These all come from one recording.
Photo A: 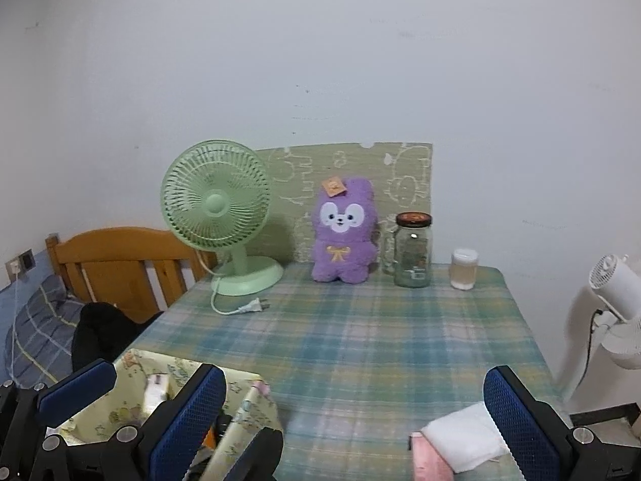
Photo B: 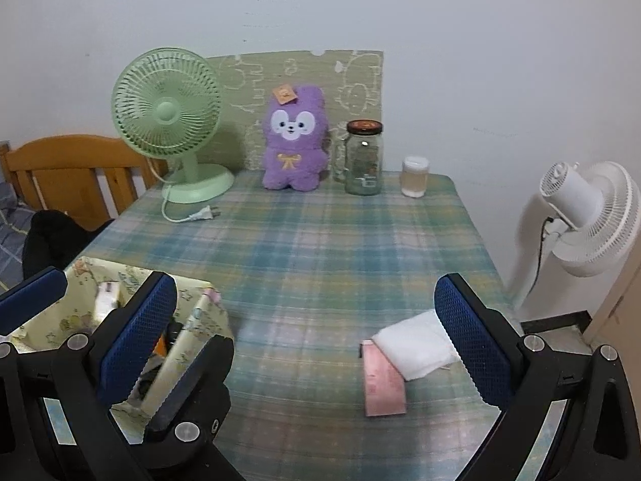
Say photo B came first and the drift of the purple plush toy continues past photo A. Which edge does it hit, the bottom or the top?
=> The bottom.
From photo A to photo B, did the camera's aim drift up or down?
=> Down.
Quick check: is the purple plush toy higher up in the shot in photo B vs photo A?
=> Yes.
